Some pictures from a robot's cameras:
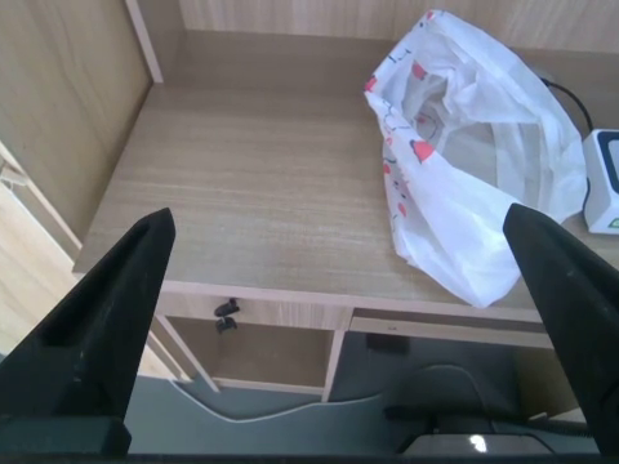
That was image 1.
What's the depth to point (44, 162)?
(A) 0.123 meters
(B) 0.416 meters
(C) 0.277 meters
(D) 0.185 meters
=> B
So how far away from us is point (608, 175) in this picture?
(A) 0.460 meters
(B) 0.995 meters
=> A
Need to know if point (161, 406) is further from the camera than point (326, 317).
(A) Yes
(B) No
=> A
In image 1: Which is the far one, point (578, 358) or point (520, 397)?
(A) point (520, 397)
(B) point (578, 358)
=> A
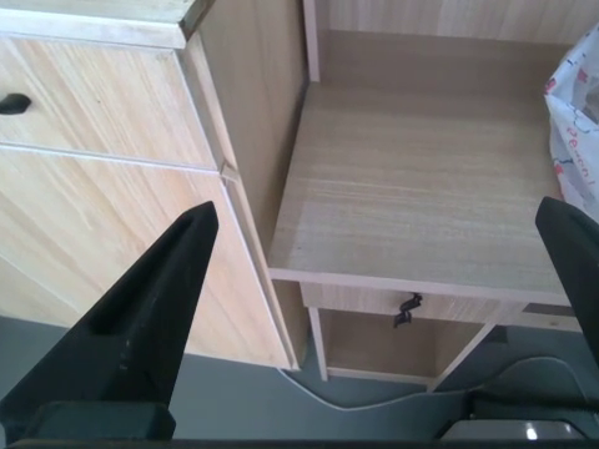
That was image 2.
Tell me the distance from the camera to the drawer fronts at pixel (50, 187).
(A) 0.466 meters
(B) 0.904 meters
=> A
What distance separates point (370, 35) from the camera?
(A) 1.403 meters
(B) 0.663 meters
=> B
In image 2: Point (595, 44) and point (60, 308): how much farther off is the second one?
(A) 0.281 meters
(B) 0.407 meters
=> B
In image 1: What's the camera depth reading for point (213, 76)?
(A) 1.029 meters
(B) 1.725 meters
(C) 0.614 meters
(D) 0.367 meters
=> C
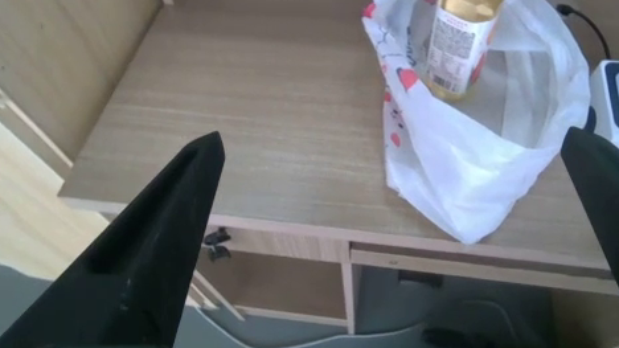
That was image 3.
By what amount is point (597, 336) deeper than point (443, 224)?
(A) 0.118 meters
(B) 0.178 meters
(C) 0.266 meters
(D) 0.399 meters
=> D
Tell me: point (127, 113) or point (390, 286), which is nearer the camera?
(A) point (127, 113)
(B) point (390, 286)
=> A
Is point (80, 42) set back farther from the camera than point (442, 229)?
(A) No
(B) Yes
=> B
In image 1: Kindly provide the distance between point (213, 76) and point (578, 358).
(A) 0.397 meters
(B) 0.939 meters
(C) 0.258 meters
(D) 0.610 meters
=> D
